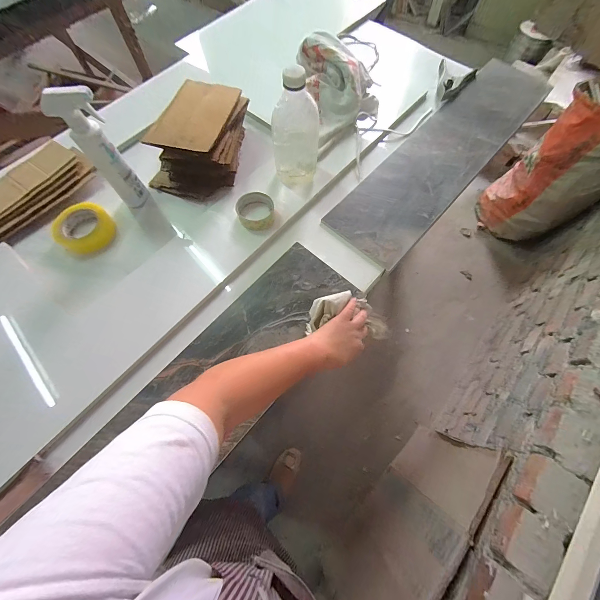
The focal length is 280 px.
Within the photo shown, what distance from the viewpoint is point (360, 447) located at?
120.8cm

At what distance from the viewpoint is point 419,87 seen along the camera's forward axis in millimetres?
776

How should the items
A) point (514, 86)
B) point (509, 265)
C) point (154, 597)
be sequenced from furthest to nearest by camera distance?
point (509, 265), point (514, 86), point (154, 597)

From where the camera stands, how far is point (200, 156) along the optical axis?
57.9 cm

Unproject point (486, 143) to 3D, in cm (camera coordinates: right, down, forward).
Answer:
(48.0, -40.3, 70.9)

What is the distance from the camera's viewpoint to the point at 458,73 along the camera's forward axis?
0.79 meters

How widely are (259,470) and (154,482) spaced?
109.5 centimetres

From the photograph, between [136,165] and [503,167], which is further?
[503,167]

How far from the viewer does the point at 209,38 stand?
0.82m

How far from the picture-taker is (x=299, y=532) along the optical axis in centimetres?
104.7

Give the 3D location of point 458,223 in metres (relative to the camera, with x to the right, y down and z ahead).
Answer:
(0.883, -0.428, 1.535)

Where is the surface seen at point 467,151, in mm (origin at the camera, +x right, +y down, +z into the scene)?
(427, -378, 702)

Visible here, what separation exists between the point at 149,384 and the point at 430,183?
0.76m

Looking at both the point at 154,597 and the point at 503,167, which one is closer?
the point at 154,597

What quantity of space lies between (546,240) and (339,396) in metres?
1.24

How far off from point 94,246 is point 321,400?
1072mm

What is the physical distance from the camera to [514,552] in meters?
0.57

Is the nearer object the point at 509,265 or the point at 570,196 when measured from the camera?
the point at 570,196

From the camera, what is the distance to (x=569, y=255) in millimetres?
1090

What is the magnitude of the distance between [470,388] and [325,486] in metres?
0.72

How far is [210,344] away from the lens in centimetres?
53.2

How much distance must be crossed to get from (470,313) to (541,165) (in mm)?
679

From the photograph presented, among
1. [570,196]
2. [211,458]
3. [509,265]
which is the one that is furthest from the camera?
[509,265]
